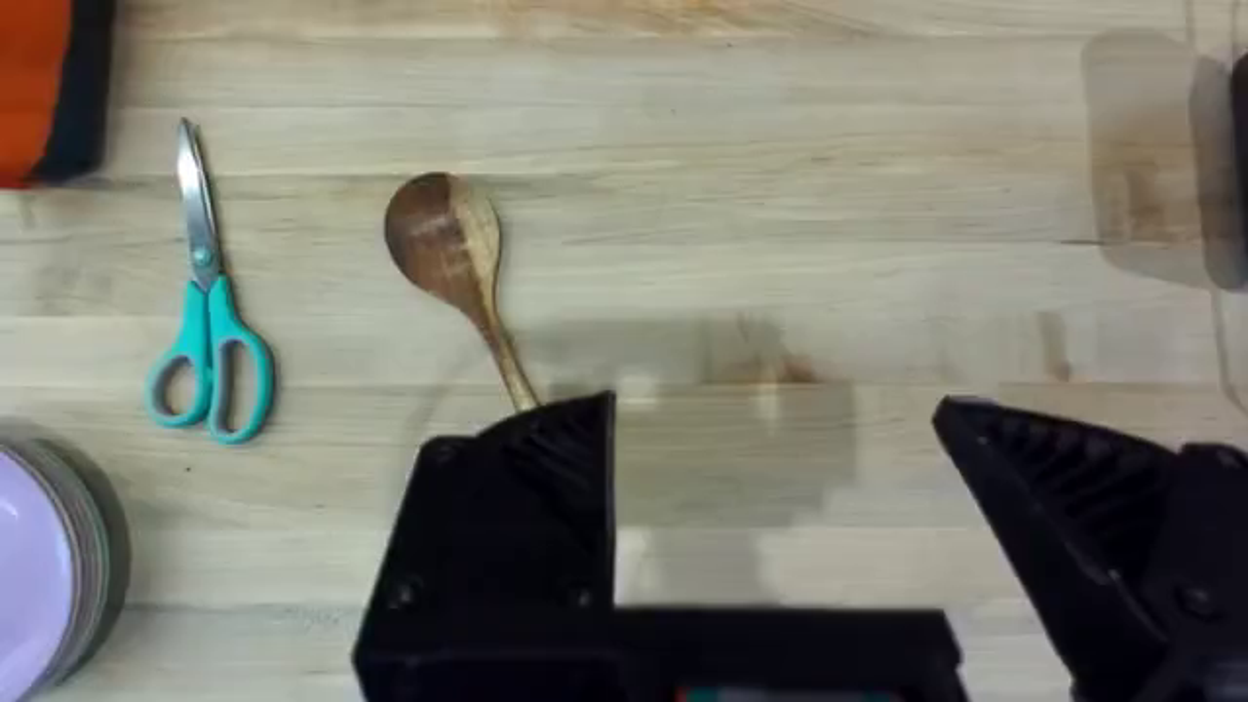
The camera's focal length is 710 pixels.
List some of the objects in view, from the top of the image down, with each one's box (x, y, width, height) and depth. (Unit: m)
orange and black cloth: [0, 0, 115, 187]; 0.431 m
teal-handled scissors: [146, 119, 129, 326]; 0.446 m
wooden spoon: [384, 174, 154, 237]; 0.447 m

